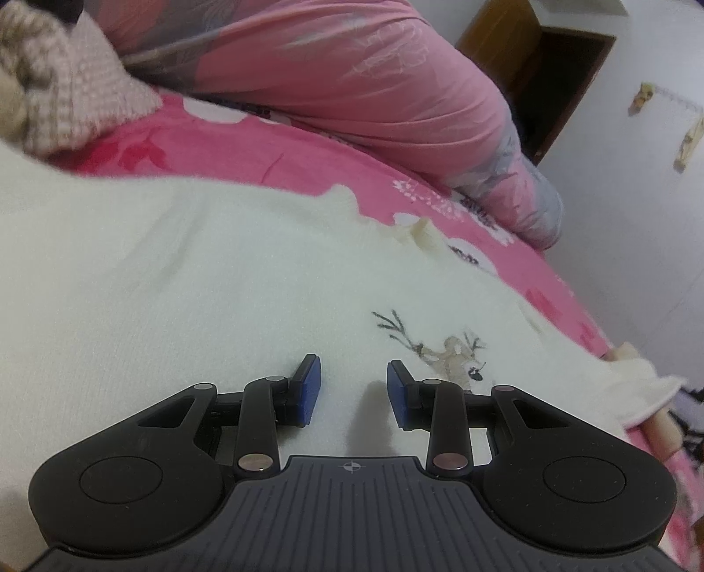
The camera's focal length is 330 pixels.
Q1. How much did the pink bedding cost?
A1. The photo can't tell us what the bedding cost.

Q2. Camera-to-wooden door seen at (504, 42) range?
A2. Approximately 1648 mm.

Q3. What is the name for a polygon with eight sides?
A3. An octagon

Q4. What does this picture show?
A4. A black gripper with blue-tipped fingers is in front of a white garment with a reindeer design, spread on a bed with pink floral bedding.

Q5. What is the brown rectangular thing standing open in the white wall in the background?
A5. It is a wooden door.

